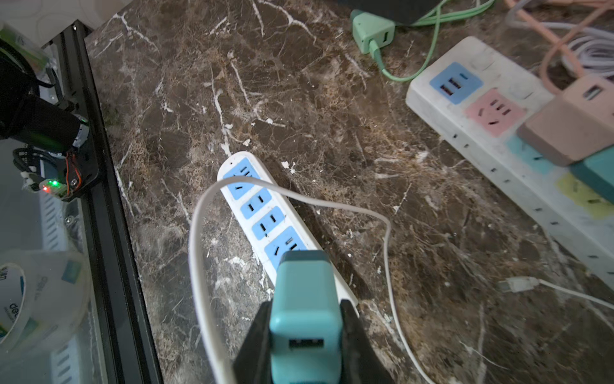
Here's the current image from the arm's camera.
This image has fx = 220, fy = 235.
> Along the viewing direction, how far away is pixel (133, 267)?
0.264 m
> Which is the closer of the two, the teal USB charger plug located at (305, 299) or pixel (284, 200)?
the teal USB charger plug located at (305, 299)
> Going by depth from the camera, is the small white power strip located at (256, 202) the nearer one relative to the black frame rail located at (109, 199)?
yep
> I'd like the distance from the camera to pixel (483, 134).
0.186 m
> What's the camera depth reading for pixel (285, 232)?
0.203 m
> Estimate the real-world distance between the black frame rail located at (109, 199) and pixel (562, 329).
0.503 m
